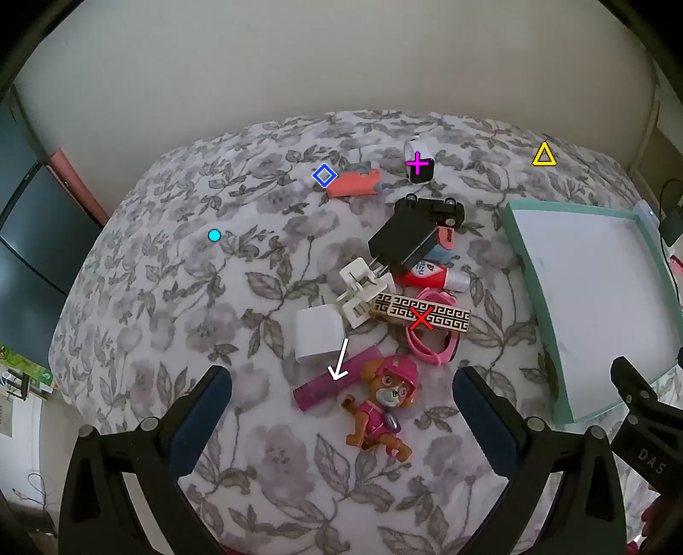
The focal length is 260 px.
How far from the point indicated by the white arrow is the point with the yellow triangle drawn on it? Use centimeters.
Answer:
48.0cm
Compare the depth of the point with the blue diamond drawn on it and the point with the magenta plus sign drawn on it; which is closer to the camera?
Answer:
The point with the magenta plus sign drawn on it
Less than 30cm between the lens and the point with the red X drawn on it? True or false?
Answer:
True
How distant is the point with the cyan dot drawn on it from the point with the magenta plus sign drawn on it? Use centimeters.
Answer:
27.6cm
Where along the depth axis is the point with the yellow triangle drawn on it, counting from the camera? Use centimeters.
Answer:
30.0cm
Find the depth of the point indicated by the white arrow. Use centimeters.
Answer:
20.1cm
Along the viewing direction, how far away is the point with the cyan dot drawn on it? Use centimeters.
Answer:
32.3cm
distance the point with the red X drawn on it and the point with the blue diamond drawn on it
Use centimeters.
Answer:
23.7cm
